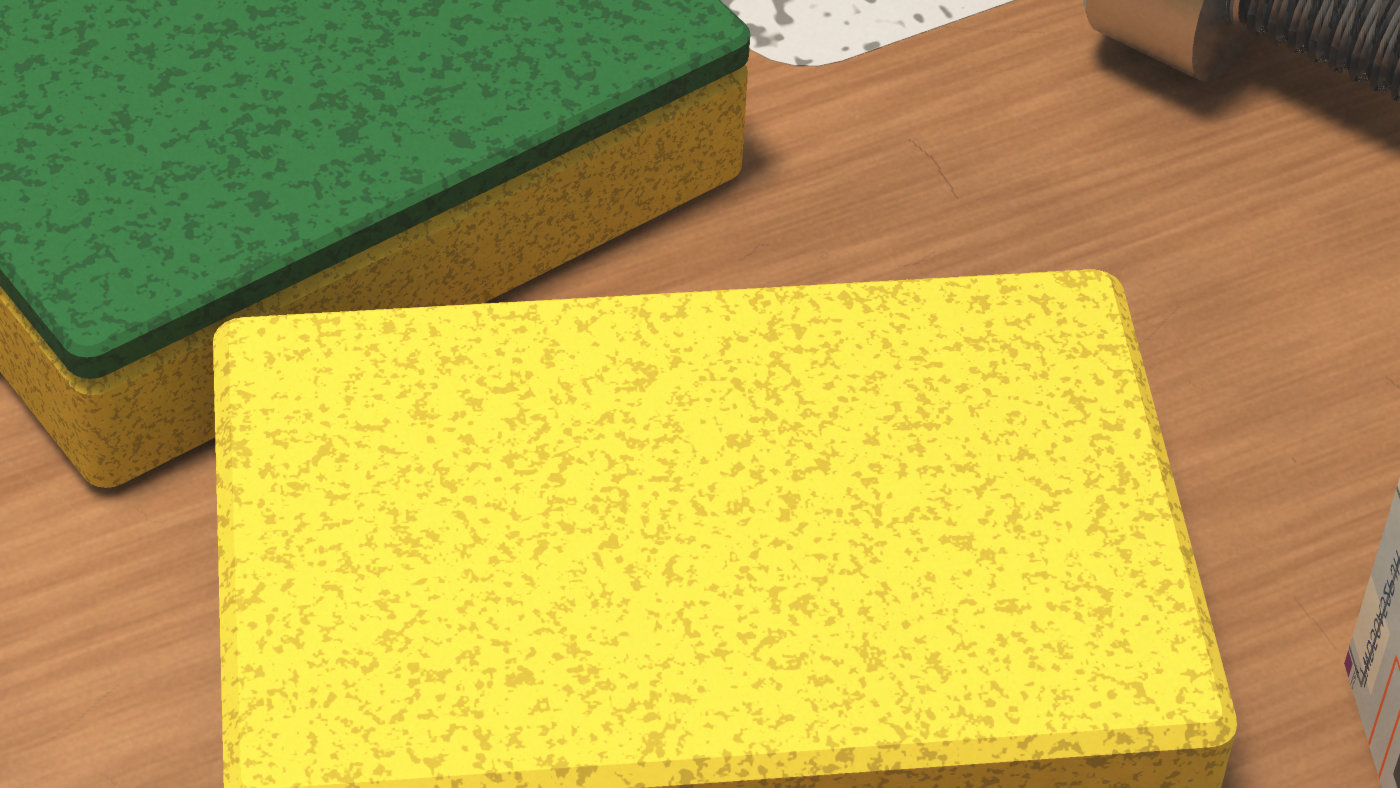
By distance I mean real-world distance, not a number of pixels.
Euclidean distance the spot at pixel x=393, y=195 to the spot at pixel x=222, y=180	22 mm
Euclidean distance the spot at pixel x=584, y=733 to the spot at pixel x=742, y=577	29 mm
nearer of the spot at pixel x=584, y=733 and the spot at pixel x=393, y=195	The spot at pixel x=584, y=733
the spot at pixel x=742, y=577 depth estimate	395 mm
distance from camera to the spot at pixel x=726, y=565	396 mm
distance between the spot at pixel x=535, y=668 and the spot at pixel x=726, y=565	27 mm
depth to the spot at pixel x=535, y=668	385 mm
